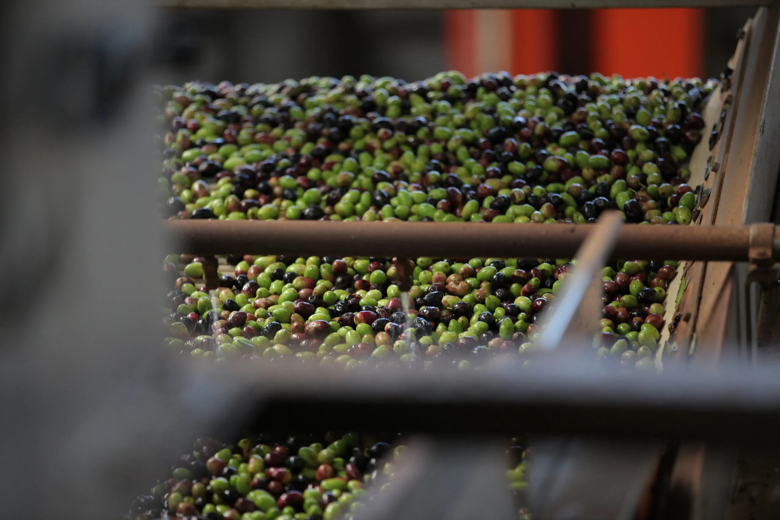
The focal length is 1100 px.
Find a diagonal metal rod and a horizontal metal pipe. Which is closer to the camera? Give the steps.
Diagonal metal rod: pixel (583, 288), depth ≈ 92.0 cm
Horizontal metal pipe: pixel (448, 238), depth ≈ 106.6 cm
Depths: 92.0 < 106.6
Answer: diagonal metal rod
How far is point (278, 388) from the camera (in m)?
0.825
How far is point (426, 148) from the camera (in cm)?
154.5
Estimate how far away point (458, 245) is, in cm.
106.5
